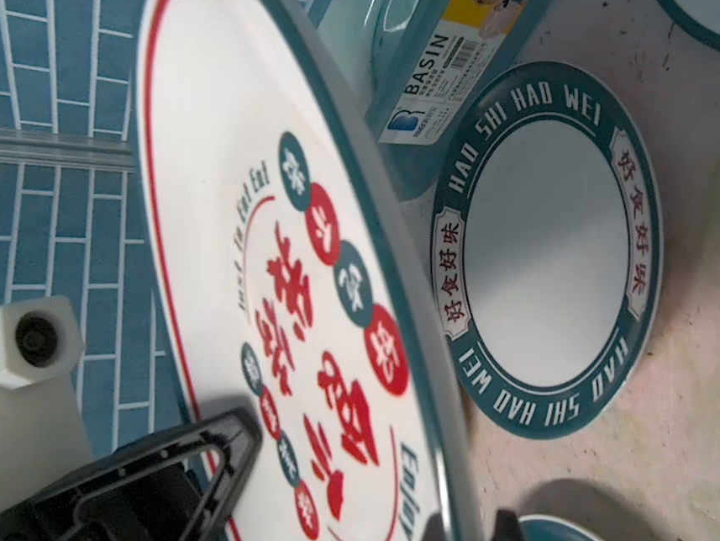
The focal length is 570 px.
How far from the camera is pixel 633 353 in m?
0.226

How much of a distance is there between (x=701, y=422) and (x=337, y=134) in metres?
0.208

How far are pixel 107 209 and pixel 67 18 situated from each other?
0.971 ft

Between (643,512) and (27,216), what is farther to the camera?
(27,216)

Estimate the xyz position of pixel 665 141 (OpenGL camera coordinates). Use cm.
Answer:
(13.6, 5.3, -22.8)

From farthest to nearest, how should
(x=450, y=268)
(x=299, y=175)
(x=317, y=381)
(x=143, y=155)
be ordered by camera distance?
(x=450, y=268) → (x=143, y=155) → (x=317, y=381) → (x=299, y=175)

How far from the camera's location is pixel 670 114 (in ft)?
0.739

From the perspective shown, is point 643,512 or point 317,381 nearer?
point 317,381

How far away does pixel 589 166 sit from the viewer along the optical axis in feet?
0.869

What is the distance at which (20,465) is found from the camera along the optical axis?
0.779 ft

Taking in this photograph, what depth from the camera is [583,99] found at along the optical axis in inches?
10.09

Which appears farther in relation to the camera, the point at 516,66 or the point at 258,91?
the point at 516,66

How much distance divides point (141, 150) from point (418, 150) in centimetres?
18.3

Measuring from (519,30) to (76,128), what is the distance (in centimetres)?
75.0

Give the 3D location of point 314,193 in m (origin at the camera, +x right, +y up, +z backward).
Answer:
(-0.009, 0.017, -0.134)

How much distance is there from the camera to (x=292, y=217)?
5.96 inches

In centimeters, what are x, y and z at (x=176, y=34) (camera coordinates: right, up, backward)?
(-4.9, 6.2, -16.3)

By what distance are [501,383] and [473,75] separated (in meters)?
0.164

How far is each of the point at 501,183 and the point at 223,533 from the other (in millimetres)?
217

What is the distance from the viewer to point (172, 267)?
240 millimetres

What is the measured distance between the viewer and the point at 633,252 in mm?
234

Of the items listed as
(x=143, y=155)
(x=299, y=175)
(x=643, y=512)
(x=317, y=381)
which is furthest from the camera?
(x=643, y=512)

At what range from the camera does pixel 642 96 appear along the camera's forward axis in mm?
239
